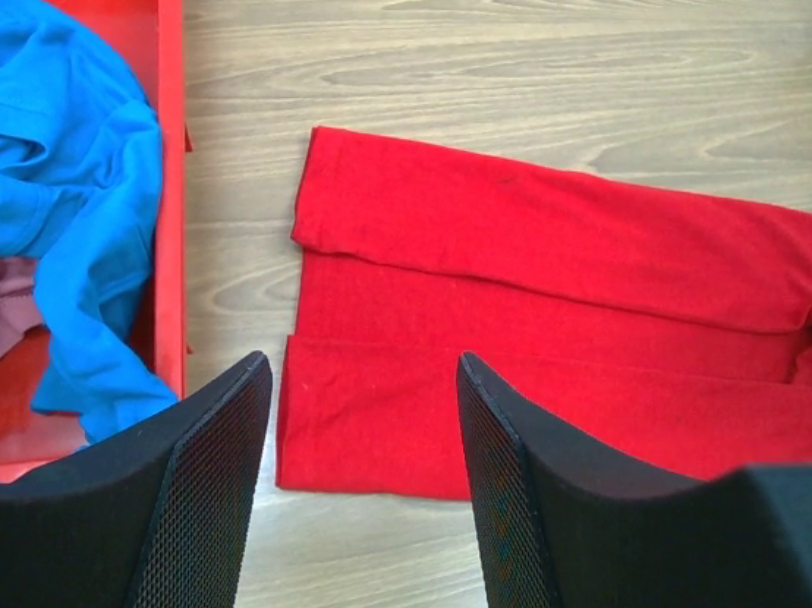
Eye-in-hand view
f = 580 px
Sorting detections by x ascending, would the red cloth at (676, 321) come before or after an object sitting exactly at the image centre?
after
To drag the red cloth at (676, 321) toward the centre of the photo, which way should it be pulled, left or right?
left
